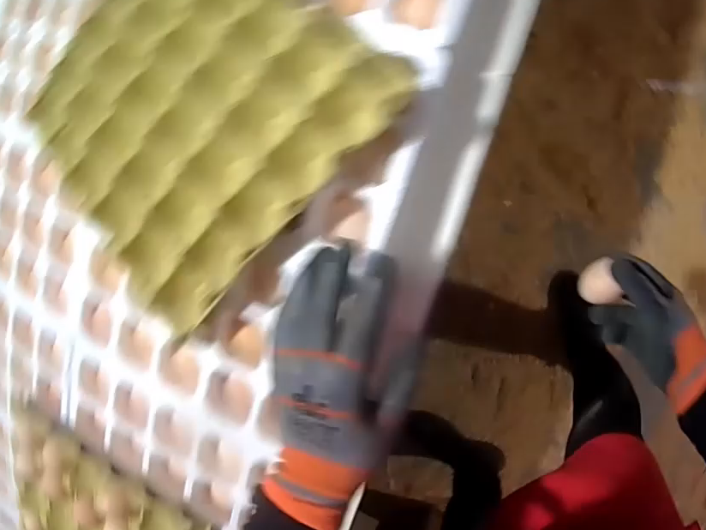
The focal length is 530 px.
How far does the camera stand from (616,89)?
1112mm

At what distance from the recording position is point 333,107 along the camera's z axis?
0.365m

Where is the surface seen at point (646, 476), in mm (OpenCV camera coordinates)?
(360, 267, 548)

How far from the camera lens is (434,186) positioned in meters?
0.445

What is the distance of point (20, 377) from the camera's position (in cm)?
56.0

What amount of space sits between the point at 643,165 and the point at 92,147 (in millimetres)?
1163

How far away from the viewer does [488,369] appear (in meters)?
1.253

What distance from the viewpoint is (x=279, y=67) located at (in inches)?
14.49

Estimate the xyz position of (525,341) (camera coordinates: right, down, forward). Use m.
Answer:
(0.415, 0.185, 1.221)

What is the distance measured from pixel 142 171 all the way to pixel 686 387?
1.612ft

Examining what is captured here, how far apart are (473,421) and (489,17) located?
1.066m

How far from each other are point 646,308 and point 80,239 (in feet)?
1.813

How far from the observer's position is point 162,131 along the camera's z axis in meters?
0.405

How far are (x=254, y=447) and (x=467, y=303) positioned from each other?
874 mm

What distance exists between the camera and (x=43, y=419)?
0.535m

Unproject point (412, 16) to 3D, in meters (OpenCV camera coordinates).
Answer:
(0.044, -0.202, 0.394)

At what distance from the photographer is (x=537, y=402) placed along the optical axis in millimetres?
1238
